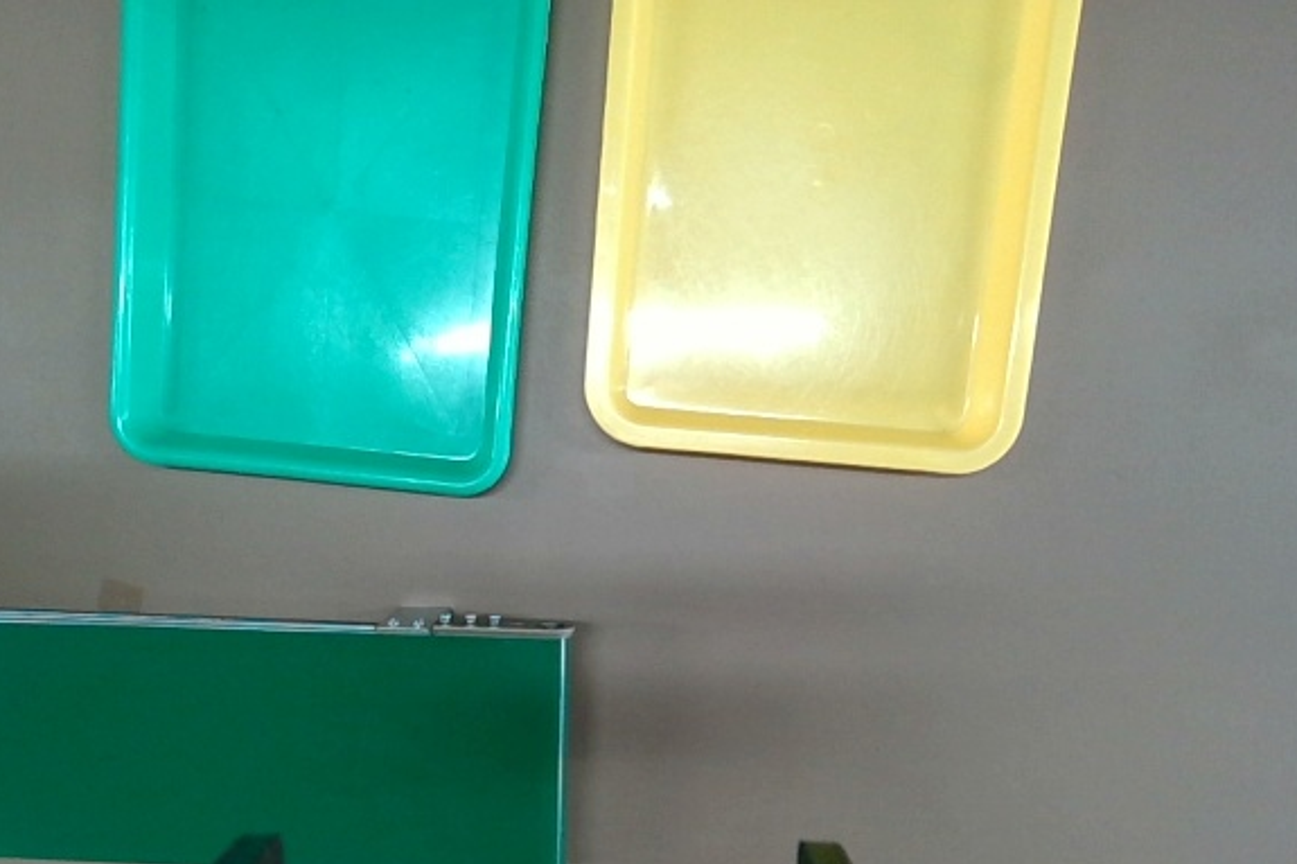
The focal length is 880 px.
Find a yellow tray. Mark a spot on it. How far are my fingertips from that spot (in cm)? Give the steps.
Where the fingertips would meet: at (548, 863), depth ≈ 16.4 cm
Yellow tray: at (1029, 226), depth ≈ 51.6 cm
Ahead = object depth − fingertip depth = 51.6 − 16.4 = 35.2 cm
Right of the fingertips ≈ 26.3 cm
Down from the fingertips ≈ -25.0 cm
Distance = √(ahead² + right² + down²) = √(35.2² + 26.3² + (-25.0)²) = 50.6 cm
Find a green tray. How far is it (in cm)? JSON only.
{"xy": [161, 226], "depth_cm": 54.4}
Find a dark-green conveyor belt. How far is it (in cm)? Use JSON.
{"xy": [215, 747], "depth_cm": 51.8}
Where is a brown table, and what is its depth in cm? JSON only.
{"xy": [1144, 677], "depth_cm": 56.5}
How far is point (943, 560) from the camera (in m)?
0.560
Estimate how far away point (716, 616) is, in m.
0.569
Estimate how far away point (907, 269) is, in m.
0.538
